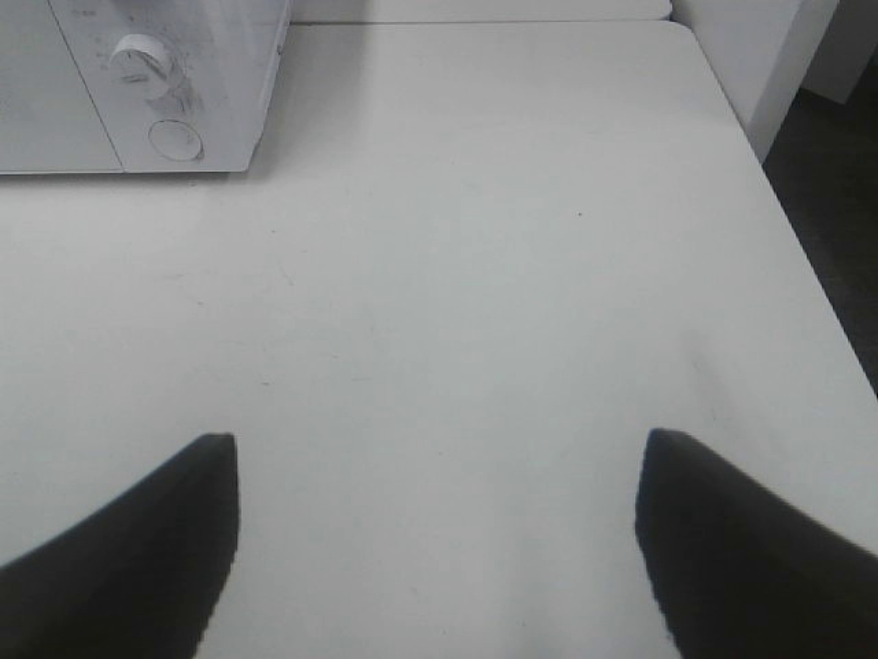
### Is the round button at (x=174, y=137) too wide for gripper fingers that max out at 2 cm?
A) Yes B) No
A

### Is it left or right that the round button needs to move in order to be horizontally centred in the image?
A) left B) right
B

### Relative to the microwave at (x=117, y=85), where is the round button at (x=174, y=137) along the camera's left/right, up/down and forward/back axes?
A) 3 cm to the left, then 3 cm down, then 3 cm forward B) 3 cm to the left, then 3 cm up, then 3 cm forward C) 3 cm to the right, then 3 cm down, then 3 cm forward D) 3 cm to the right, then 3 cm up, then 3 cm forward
C

